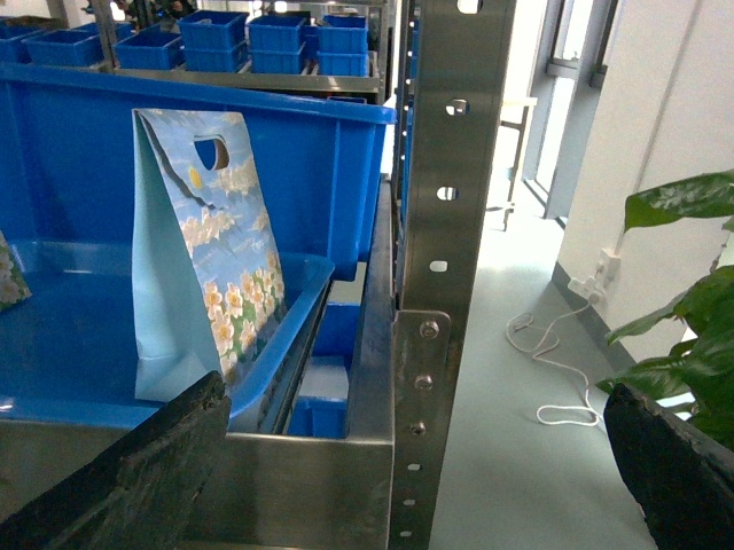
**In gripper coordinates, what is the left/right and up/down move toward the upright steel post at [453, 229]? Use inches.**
1.3 to the right; 1.5 down

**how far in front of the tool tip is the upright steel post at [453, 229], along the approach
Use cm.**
17.7

